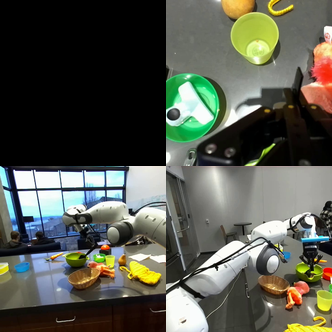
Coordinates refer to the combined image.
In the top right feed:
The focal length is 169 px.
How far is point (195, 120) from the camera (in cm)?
33.6
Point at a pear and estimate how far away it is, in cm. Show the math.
Pixel: (238, 7)
Endpoints: (223, 9), (253, 9)
Size in pixels = 253 - 223 = 30 px
Real size ~ 6.1 cm
Depth = focal length * real size / size in pixels = 169 * 6.1 / 30 = 34.4 cm
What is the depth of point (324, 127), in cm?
9.6
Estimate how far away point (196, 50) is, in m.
0.364
